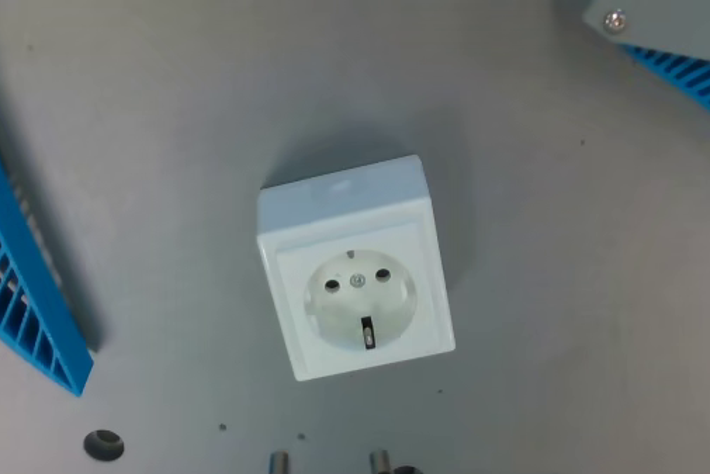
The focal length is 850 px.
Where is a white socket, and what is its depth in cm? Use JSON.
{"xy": [346, 238], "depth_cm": 28.7}
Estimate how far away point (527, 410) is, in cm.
38.0
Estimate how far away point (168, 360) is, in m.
0.367
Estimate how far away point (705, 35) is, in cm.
26.7
